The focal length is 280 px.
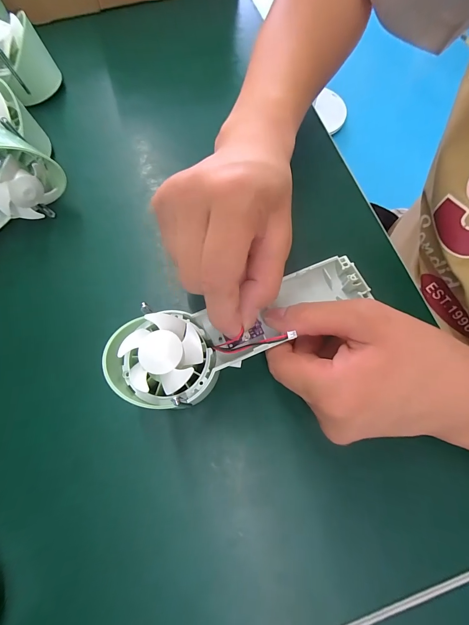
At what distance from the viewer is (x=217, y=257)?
137 millimetres

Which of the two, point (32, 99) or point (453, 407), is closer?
point (453, 407)

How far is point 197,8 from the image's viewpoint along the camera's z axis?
15.60 inches

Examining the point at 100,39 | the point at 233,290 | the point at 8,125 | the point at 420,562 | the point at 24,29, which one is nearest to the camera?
the point at 233,290

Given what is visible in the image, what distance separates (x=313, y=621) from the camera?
0.162 m

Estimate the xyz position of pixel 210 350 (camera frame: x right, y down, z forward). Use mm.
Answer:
(-16, 24, 183)

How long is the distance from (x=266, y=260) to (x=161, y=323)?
0.074 metres

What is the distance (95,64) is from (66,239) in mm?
246

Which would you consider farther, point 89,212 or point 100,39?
point 100,39

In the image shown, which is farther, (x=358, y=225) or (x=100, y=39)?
(x=100, y=39)

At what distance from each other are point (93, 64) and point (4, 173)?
0.241 metres

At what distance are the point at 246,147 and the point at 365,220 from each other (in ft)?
0.481

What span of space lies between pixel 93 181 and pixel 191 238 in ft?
0.634

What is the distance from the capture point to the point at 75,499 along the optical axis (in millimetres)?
196

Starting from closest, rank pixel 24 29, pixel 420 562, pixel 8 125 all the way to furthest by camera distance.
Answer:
pixel 420 562 → pixel 8 125 → pixel 24 29

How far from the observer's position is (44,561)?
17.7 cm

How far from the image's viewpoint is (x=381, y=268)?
25.5 cm

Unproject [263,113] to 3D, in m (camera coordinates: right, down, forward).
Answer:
(0.019, -0.129, 0.183)

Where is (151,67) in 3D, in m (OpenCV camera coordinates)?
(-0.109, -0.324, 0.373)

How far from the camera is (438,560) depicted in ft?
0.572

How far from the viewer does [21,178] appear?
0.215m

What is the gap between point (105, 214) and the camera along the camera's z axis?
0.270 m

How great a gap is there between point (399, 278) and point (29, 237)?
330mm
